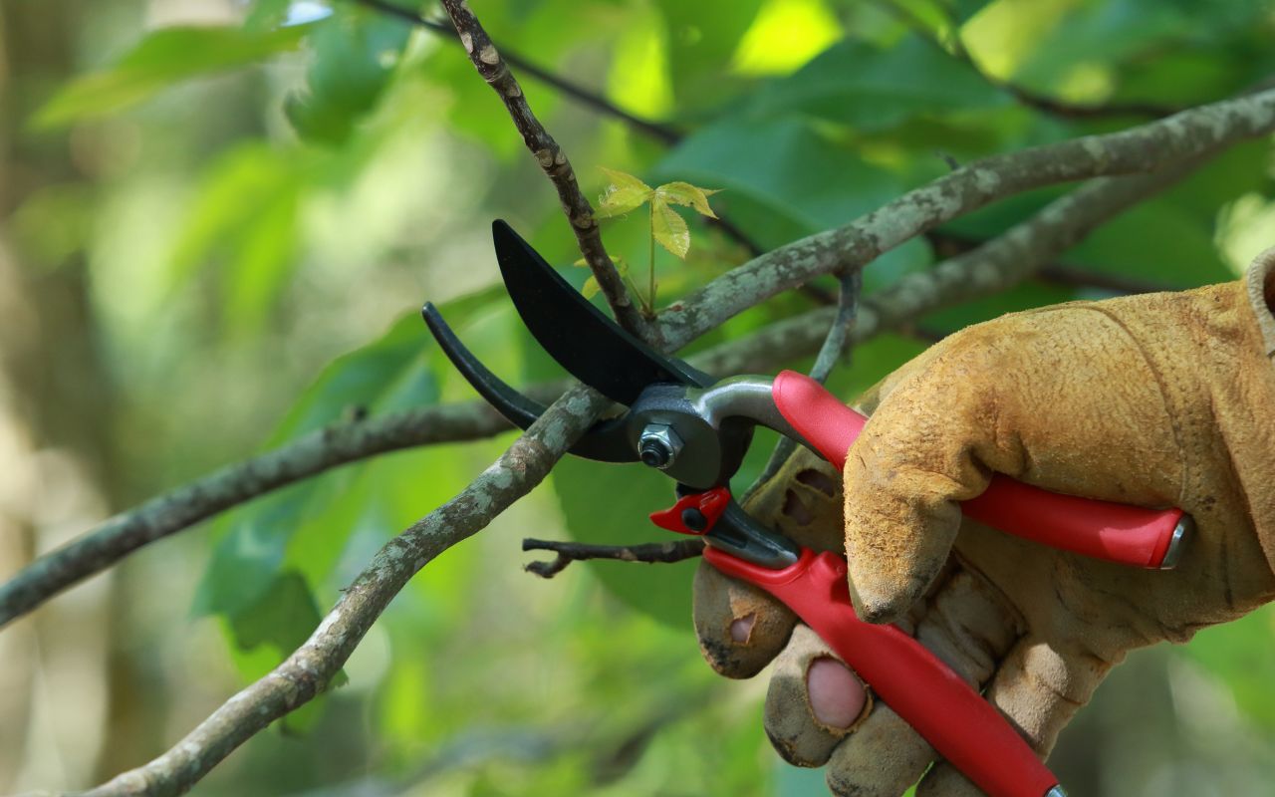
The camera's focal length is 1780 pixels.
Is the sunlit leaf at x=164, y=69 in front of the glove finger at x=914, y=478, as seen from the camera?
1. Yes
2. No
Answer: 2
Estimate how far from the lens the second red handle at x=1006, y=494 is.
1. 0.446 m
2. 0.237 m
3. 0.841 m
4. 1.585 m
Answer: 1
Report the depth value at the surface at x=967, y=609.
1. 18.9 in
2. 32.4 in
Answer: 1
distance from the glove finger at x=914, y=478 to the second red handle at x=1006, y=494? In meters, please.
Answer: 0.028 m
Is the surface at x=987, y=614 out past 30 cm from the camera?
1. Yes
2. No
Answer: 1
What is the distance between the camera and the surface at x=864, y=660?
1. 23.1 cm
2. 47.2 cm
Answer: 2
